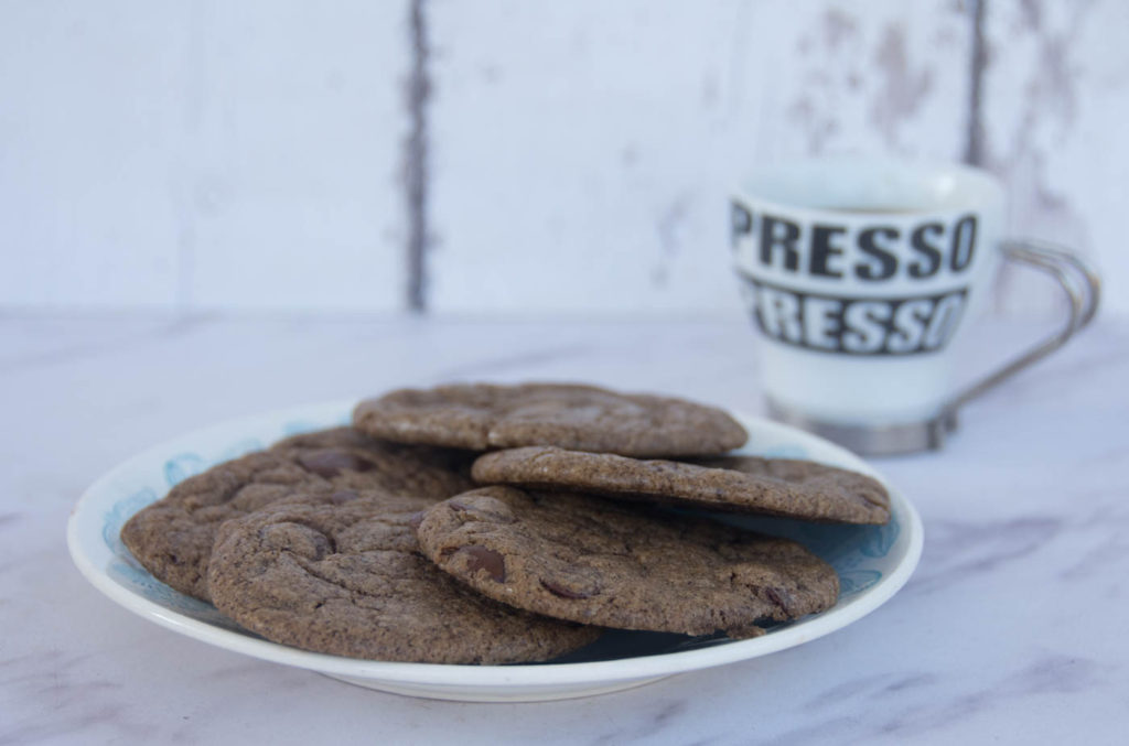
* **approx. length of the cookie @ 621,564:** 7.9 centimeters
* **the espresso mug @ 880,290 width, estimated:** 9.3 centimeters
* **the espresso mug @ 880,290 compared to the cookie @ 621,564, nearer:** The cookie
